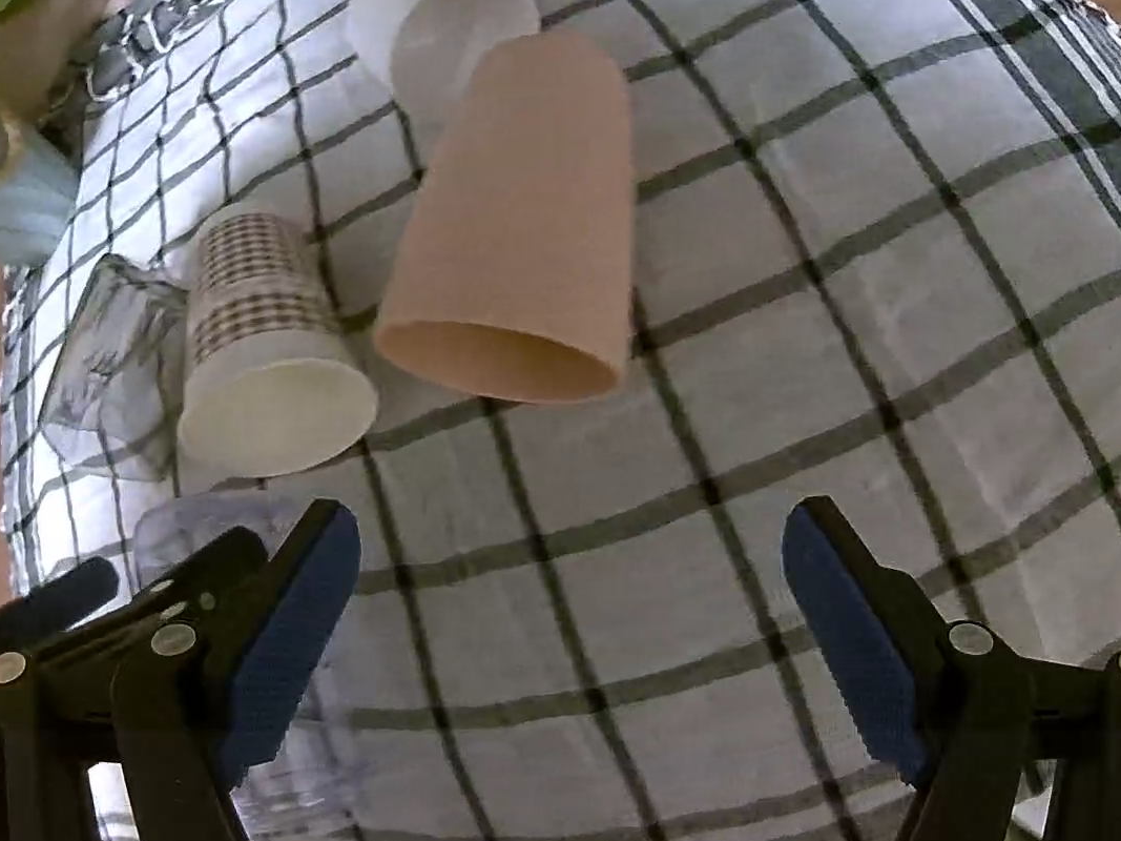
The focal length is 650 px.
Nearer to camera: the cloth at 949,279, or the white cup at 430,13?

the cloth

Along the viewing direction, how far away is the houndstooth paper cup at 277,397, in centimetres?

20.6 cm

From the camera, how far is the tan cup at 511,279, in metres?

0.158 m

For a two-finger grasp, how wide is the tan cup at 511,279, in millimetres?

65 mm

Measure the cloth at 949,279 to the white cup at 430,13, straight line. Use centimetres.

20.3 cm

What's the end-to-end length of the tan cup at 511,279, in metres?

0.124 m

